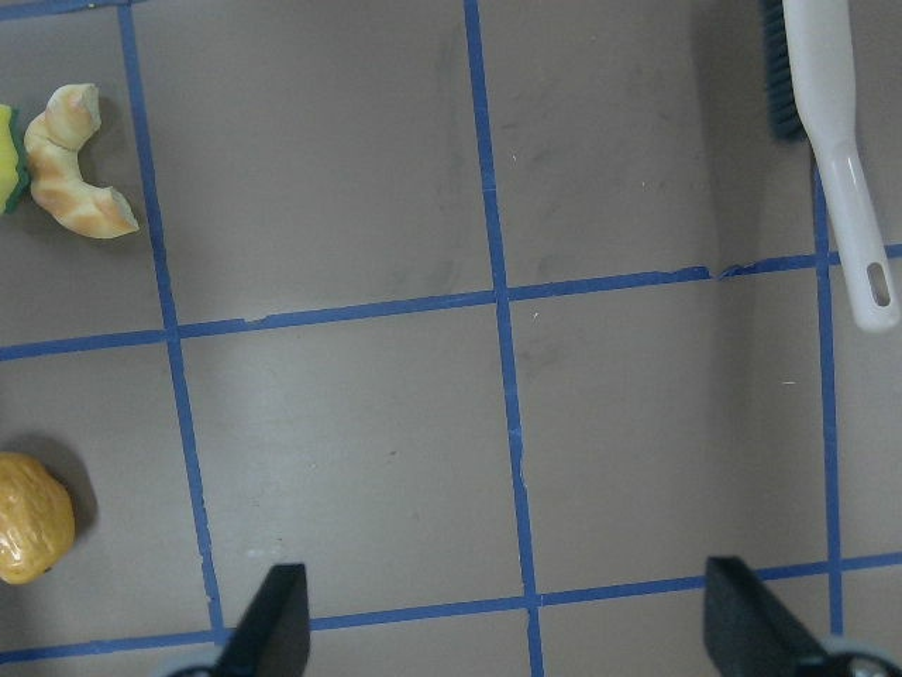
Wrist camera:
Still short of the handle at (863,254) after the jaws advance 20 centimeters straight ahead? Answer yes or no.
Yes
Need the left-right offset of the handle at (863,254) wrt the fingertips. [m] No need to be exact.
Right by 0.24 meters
